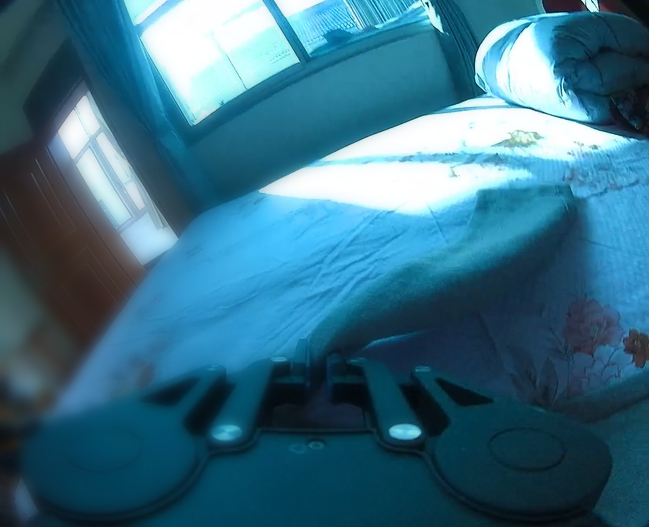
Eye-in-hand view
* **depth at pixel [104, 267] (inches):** 77.5
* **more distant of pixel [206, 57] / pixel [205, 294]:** pixel [206, 57]
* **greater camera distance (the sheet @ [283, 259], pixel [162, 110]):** pixel [162, 110]
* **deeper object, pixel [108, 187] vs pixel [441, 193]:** pixel [108, 187]
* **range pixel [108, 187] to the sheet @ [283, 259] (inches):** 166.1
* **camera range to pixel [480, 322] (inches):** 8.5
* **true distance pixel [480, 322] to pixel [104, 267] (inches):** 100.2
